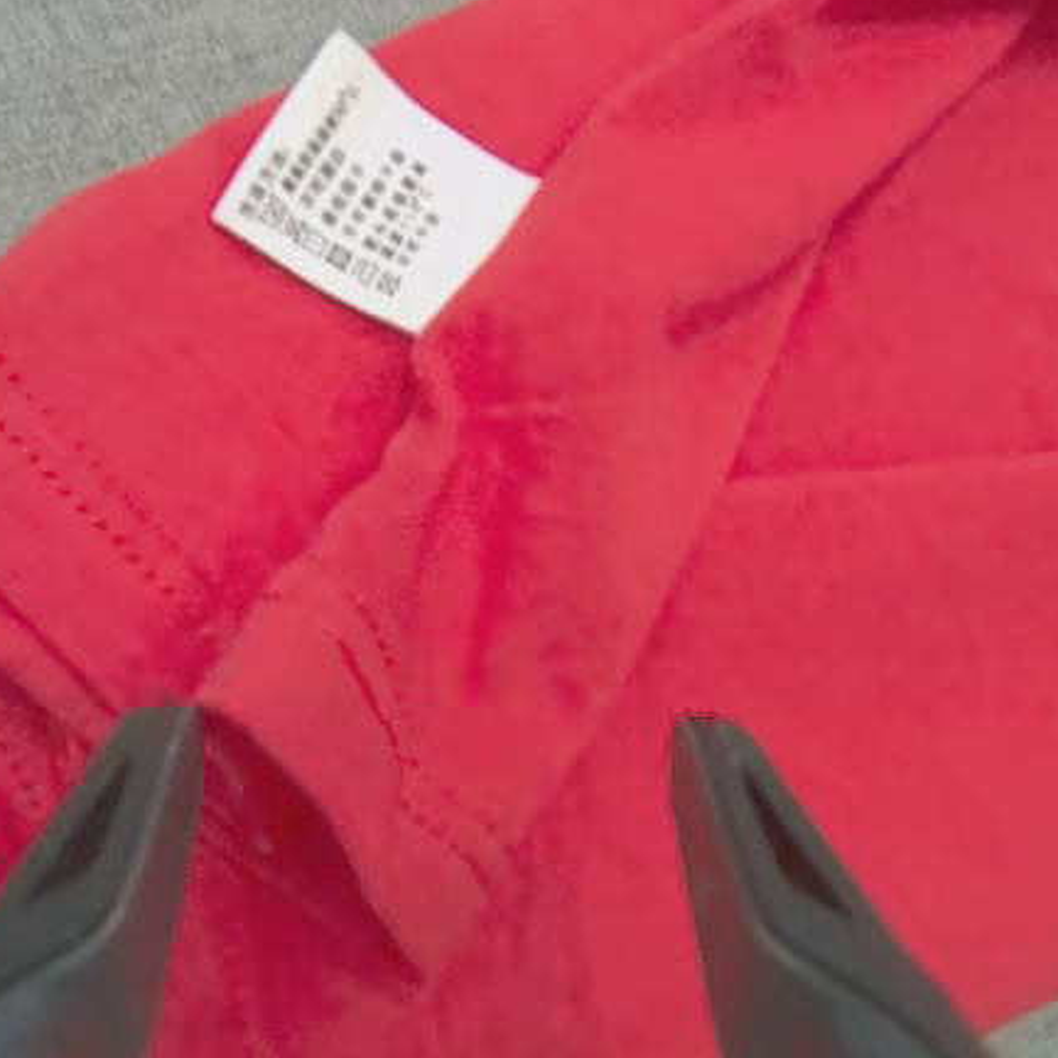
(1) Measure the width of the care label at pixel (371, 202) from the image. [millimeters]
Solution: About 29 millimeters, judging by the image.
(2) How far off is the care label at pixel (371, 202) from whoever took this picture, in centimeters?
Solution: Close to 14.2 centimeters.
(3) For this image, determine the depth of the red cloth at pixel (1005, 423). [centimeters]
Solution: Around 17.1 centimeters.
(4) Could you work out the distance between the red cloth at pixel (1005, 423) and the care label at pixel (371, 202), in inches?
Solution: Estimated: 3.8 inches.
